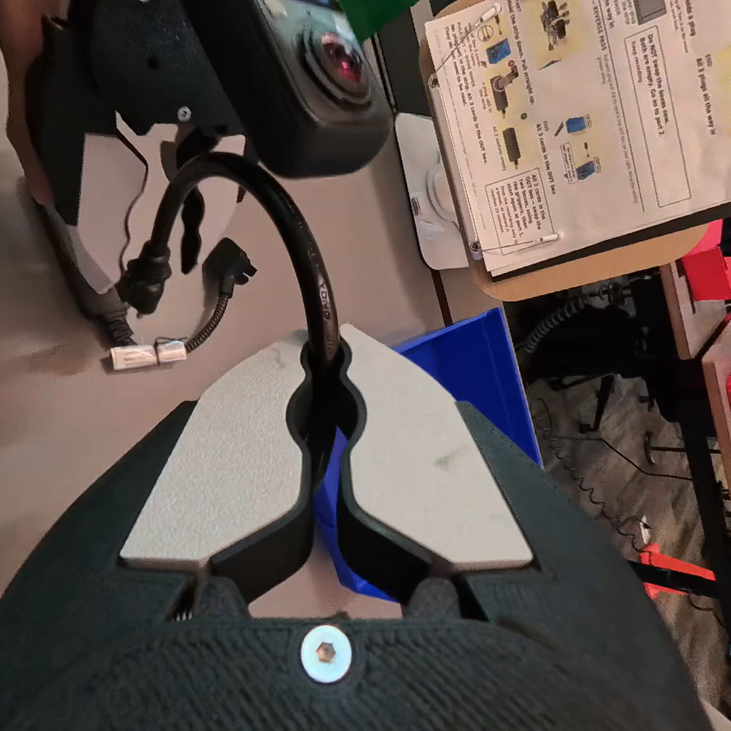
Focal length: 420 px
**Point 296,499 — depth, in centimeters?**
7 centimeters.

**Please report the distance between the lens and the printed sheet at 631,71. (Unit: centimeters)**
45 centimeters.

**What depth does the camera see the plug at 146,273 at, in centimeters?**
21 centimeters.

